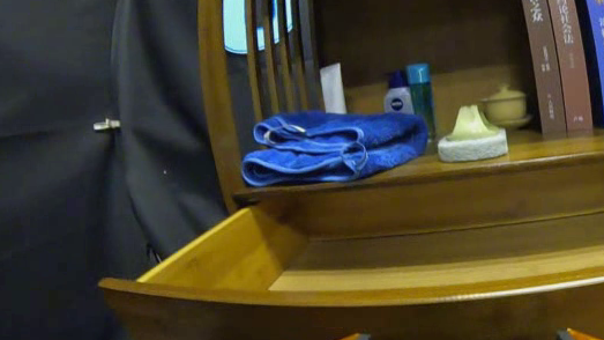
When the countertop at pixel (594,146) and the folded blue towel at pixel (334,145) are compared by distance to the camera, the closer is the countertop.
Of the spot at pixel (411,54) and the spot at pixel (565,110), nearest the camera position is the spot at pixel (565,110).
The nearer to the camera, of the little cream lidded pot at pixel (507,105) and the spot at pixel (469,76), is the little cream lidded pot at pixel (507,105).
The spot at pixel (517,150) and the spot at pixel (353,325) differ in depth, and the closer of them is the spot at pixel (353,325).
